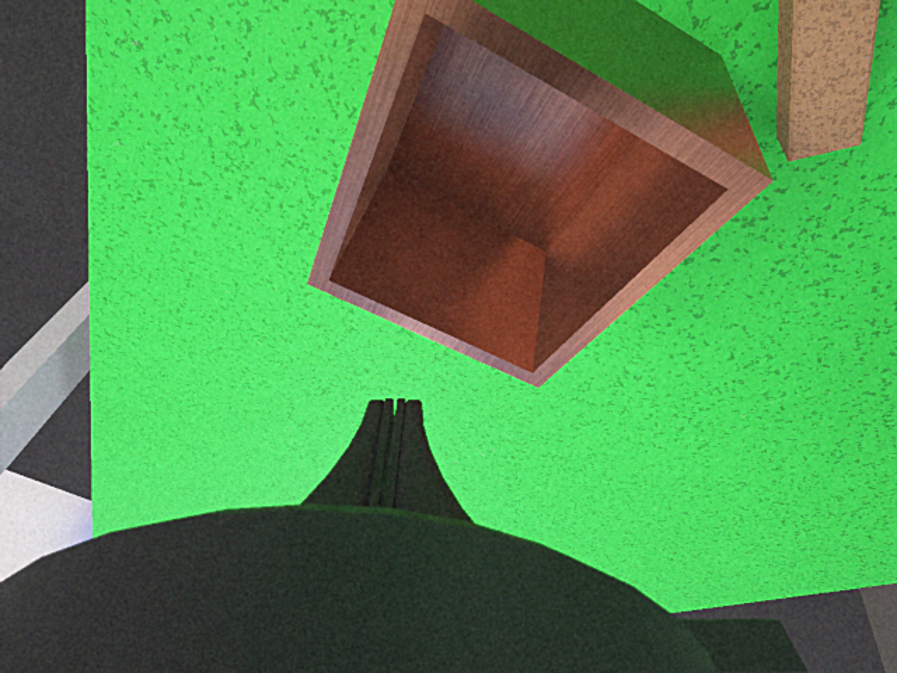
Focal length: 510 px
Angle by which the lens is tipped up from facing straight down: 49°
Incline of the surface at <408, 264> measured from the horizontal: 90°
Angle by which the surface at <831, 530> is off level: 0°
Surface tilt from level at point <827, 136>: 0°
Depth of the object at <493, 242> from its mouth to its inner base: 2.3 inches
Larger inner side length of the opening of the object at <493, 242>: 2.9 inches
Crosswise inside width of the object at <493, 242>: 2.6 inches
